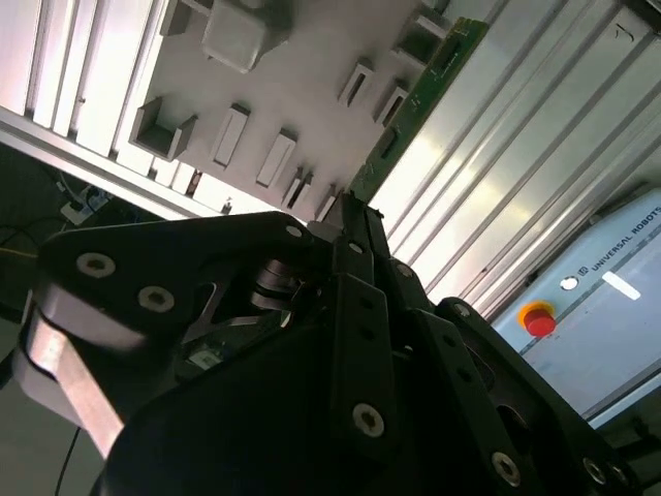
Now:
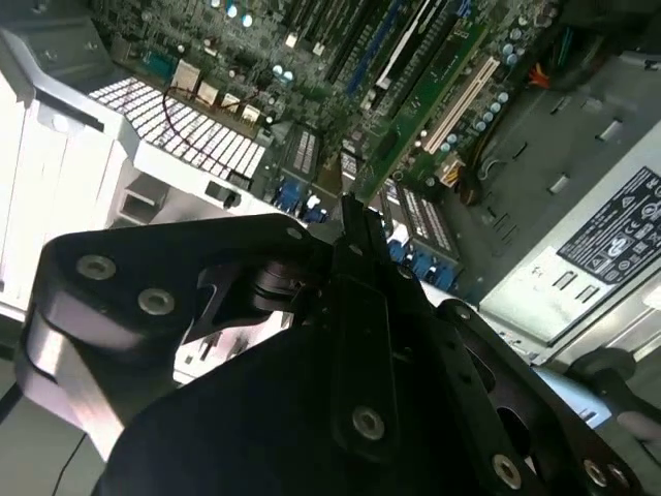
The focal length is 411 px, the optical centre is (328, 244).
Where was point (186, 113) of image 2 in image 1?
out of view
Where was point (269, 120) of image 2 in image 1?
out of view
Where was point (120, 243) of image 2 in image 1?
on the gripper
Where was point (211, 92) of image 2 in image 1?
out of view
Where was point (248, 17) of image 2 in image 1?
out of view
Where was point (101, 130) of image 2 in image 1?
out of view
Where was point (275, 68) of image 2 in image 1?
out of view
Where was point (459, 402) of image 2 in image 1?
on the gripper
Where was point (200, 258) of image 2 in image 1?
on the gripper
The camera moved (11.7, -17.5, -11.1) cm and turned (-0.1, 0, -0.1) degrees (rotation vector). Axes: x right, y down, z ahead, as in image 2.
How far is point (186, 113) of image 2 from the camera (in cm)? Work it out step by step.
Match in image 1: out of view, so can't triangulate
Depth: about 30.1 cm
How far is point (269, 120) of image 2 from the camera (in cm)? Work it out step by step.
Match in image 1: out of view, so can't triangulate
Depth: about 34.3 cm
